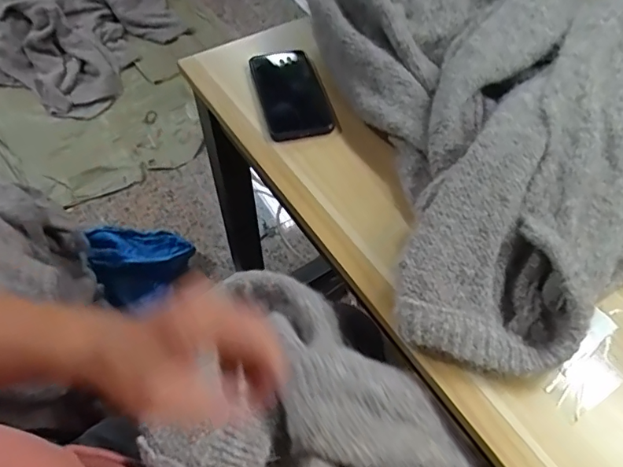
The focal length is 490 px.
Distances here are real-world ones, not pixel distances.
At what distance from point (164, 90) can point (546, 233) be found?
58.47 inches

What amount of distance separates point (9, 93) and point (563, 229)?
1.680 metres

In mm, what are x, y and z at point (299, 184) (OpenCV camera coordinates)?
(-13, -53, 530)

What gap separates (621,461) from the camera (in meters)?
0.377

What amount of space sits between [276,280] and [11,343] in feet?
0.794

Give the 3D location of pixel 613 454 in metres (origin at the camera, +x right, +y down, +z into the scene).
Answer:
(0.235, 0.171, 0.380)

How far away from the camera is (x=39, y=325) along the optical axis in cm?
27.5

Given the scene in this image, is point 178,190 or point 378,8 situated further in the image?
point 178,190

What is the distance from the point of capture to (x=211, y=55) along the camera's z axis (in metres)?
0.640

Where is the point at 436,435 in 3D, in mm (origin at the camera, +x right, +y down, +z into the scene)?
(101, 165, 398)

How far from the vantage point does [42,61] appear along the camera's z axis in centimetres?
155.8

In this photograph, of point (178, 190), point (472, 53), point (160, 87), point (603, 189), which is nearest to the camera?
point (603, 189)

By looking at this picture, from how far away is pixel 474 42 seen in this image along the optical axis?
20.47 inches

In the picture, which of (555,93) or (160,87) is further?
(160,87)

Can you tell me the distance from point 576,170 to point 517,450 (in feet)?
0.822

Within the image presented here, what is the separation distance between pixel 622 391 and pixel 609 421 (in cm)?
3.1

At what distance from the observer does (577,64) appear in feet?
1.669

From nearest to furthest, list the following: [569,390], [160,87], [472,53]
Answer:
[569,390]
[472,53]
[160,87]

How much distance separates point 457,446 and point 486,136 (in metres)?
0.269

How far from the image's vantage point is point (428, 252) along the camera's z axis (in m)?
0.421

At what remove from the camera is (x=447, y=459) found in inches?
15.20

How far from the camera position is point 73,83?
1633 mm

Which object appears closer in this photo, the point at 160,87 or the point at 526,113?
the point at 526,113
